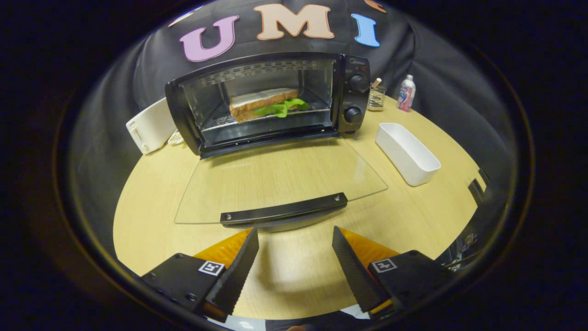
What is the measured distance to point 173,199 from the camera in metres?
0.180

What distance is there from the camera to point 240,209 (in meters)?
0.172

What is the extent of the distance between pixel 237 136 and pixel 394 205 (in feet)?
0.858

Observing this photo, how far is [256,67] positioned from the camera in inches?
7.99

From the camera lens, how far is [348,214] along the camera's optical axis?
164mm

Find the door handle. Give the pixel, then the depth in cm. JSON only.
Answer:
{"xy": [283, 210], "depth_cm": 13.2}

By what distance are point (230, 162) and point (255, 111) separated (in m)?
0.101

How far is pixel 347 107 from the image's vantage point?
0.210 m

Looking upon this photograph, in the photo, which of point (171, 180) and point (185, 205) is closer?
point (185, 205)

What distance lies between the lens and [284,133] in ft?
0.743

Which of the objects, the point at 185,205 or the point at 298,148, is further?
the point at 298,148

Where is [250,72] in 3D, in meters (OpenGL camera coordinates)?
(-0.086, 0.207, -0.209)

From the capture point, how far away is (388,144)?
0.703 ft

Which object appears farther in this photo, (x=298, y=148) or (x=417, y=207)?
(x=298, y=148)

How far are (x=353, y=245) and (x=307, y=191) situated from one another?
4.00 inches

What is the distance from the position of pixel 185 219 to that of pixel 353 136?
32.6 cm

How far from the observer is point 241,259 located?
0.084 meters

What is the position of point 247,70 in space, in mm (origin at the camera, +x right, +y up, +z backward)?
(-90, 212, -203)
